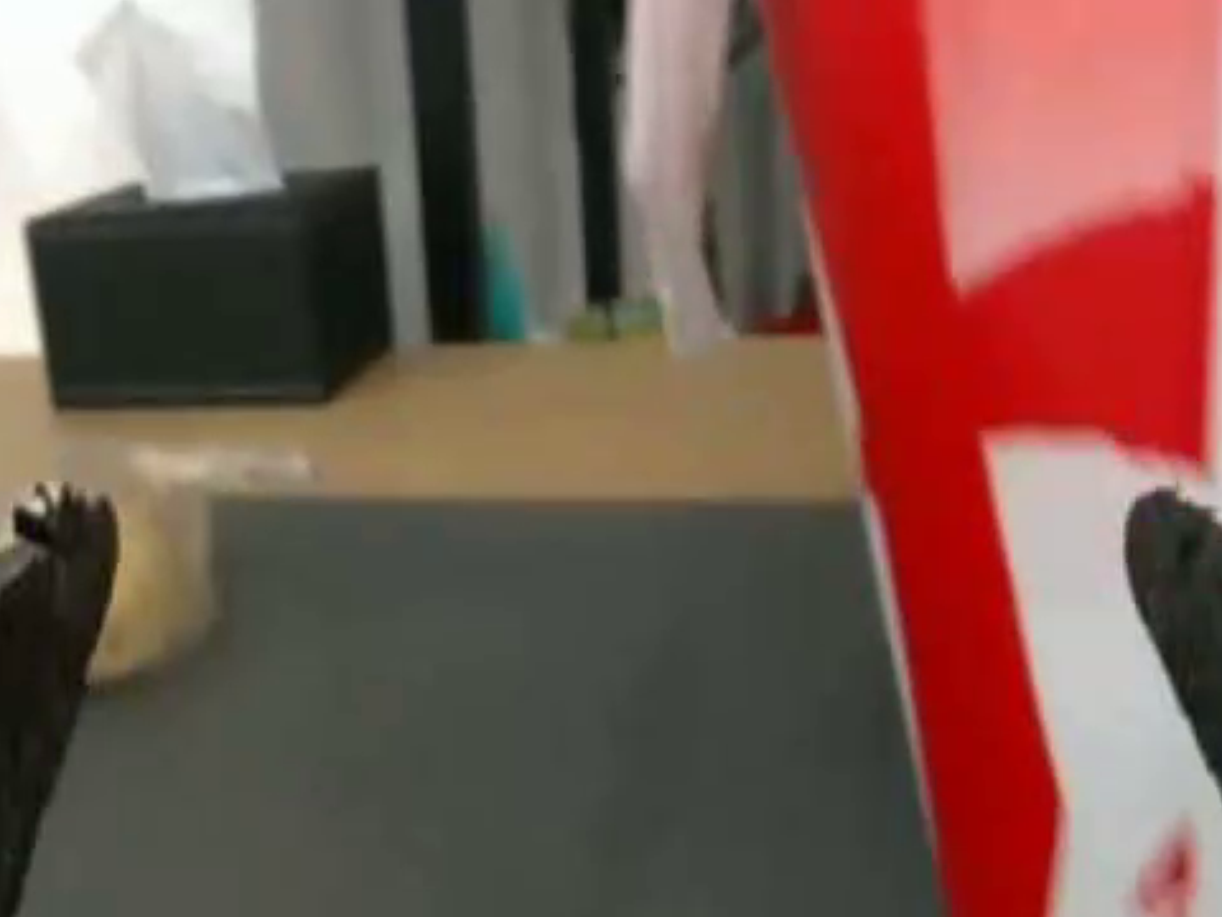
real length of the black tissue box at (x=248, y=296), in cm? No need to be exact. 23 centimetres
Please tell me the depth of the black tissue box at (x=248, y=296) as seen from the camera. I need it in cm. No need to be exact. 77 centimetres
